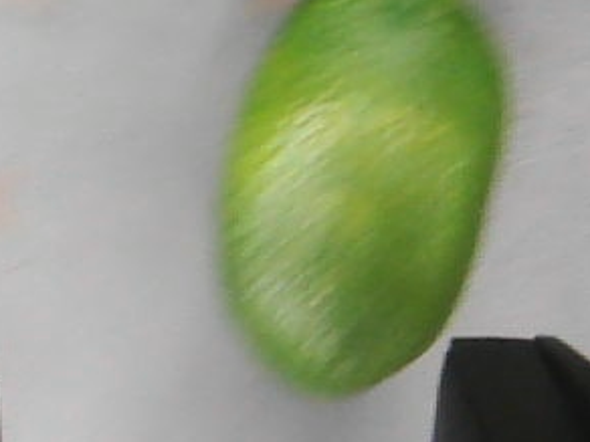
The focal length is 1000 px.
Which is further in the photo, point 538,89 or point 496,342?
point 538,89

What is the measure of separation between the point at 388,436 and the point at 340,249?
0.073 m

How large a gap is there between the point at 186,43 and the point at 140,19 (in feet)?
0.037

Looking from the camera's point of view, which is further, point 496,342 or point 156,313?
point 156,313

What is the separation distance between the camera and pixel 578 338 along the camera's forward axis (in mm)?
224

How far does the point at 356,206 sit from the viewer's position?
173 mm

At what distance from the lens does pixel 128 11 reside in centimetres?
20.8

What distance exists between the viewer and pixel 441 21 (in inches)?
6.80

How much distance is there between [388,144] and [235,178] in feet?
0.092

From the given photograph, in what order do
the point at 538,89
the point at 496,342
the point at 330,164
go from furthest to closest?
1. the point at 538,89
2. the point at 330,164
3. the point at 496,342

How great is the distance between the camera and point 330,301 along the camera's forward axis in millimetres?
176

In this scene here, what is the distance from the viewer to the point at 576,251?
21.9 centimetres

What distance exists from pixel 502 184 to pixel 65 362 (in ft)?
0.345

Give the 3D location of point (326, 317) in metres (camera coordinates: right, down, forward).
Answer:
(0.005, 0.017, 0.177)

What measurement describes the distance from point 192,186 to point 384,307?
2.33 inches

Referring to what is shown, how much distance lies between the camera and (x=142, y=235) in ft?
0.724

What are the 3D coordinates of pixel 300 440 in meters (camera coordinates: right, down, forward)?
(0.001, 0.050, 0.232)

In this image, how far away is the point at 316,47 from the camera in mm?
172

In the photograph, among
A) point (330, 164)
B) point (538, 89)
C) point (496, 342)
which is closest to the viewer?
point (496, 342)

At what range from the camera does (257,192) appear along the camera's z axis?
0.573 ft

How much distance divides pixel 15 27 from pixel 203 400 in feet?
0.309

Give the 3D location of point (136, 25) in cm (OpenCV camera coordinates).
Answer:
(-3.4, -4.2, 20.8)

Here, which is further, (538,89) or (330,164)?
(538,89)
